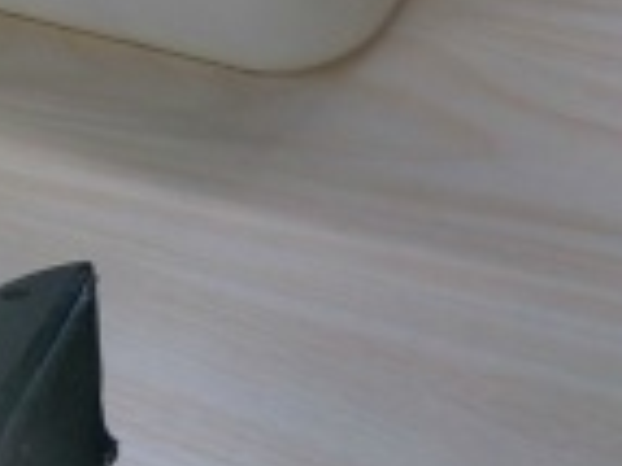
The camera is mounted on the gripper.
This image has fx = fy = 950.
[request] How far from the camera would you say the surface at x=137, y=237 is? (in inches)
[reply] Looks like 7.5 inches.
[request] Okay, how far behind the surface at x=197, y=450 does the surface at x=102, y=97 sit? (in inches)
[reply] The gap is 2.5 inches.
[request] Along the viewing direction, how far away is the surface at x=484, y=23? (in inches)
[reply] The depth is 8.6 inches.
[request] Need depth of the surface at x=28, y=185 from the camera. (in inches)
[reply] The camera is 8.1 inches from the surface at x=28, y=185.
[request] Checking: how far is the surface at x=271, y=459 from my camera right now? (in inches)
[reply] Estimated at 6.1 inches.
